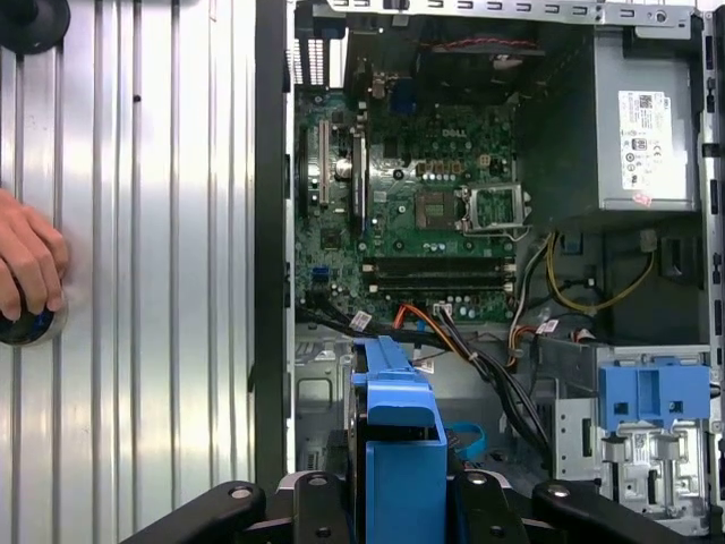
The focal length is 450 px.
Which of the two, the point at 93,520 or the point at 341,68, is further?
the point at 93,520

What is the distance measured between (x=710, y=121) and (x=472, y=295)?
0.24 metres

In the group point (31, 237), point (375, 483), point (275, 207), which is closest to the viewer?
point (375, 483)

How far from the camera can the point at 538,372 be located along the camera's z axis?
419mm

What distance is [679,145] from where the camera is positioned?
34.7 centimetres

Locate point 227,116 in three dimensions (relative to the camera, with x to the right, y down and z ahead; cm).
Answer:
(-14.4, -17.6, 48.4)

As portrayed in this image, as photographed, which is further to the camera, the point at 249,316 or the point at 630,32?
the point at 249,316

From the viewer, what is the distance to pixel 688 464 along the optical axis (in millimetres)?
337

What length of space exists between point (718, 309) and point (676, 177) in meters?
0.11

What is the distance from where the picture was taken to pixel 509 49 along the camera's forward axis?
0.34 m

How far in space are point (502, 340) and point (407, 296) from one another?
11.6cm

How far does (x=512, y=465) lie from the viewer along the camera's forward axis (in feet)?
1.53

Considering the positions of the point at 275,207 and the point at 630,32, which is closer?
the point at 275,207

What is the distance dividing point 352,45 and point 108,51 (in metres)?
0.29

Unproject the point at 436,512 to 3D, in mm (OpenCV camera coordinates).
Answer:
(19, 59, 112)

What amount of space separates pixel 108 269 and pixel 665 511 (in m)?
0.55

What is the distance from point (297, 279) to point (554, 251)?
282 millimetres

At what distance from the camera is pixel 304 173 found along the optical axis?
0.46 meters

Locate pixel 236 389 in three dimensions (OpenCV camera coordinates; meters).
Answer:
(-0.131, 0.116, 0.472)

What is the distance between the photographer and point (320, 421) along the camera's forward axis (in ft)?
1.55

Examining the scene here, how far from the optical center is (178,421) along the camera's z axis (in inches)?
18.38

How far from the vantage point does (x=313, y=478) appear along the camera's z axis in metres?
0.12

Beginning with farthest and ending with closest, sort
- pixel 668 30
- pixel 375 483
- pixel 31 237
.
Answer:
pixel 31 237, pixel 668 30, pixel 375 483
